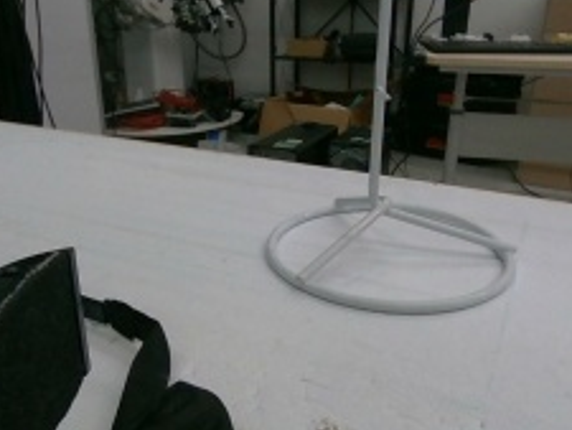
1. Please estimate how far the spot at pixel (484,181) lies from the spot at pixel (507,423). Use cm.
about 233.3 centimetres
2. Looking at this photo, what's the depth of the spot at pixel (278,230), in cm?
about 33.7 centimetres
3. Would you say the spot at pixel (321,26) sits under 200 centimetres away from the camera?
no
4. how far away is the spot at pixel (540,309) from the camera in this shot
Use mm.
about 259 millimetres
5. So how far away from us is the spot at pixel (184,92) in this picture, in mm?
about 3231 millimetres
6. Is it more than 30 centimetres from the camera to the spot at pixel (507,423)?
no
